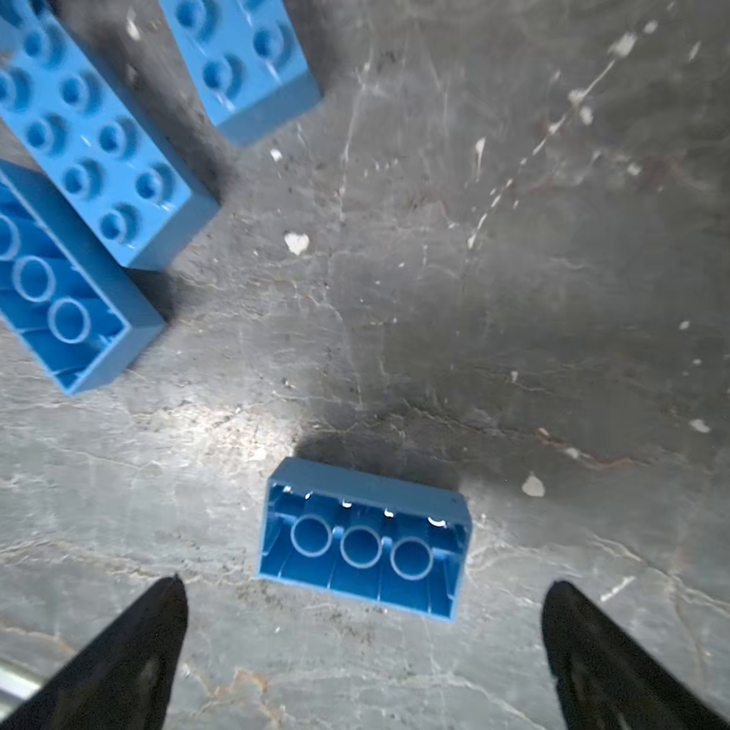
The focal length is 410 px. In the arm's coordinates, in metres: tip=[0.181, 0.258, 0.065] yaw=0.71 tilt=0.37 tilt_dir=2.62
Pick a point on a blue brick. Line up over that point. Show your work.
Blue brick: at (361, 536)
Going straight down, the gripper lands at: (377, 523)
Error right in the picture ~ -0.007 m
Error up in the picture ~ -0.006 m
Picture right, in the arm's axes = (cos(yaw), sin(yaw)) = (cos(0.71), sin(0.71)) = (0.758, 0.652)
Picture up, in the arm's axes = (-sin(yaw), cos(yaw)) = (-0.652, 0.758)
Move = error right * picture right + error up * picture up = -0.007 * (0.758, 0.652) + (-0.006) * (-0.652, 0.758) = (-0.001, -0.009) m
Target = tip + move = (0.181, 0.258) + (-0.001, -0.009) = (0.180, 0.249) m
Length of the move = sqrt((-0.001)**2 + (-0.009)**2) = 0.009 m
Lined up before moving (within 0.02 m)? 0.009 < 0.02, so yes
